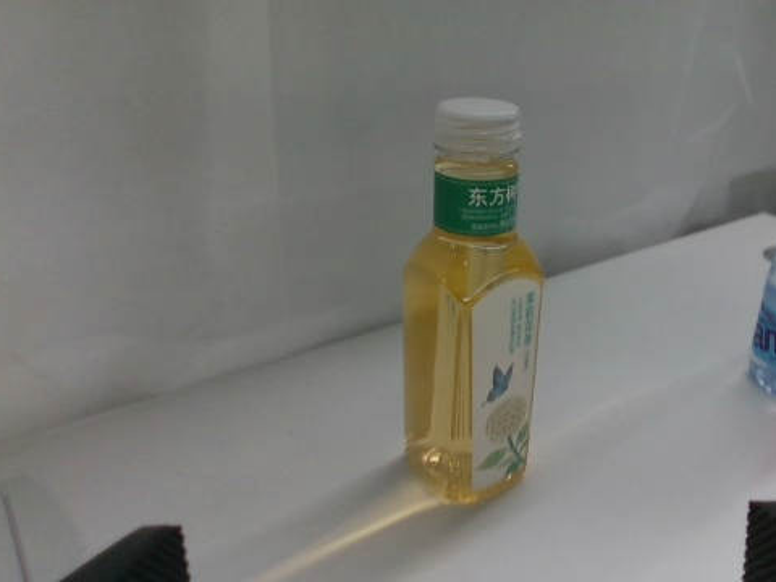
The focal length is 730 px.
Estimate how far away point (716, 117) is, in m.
0.740
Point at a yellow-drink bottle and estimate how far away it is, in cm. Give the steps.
Location: (472, 307)
Endpoints: (403, 301), (540, 301)
Span in the image = 540 - 403 = 137 px
True span ≈ 6.3 cm
Depth = focal length × true span / span in the image = 730 × 6.3 / 137 = 33.6 cm
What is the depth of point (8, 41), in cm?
31.8
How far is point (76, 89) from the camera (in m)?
0.345
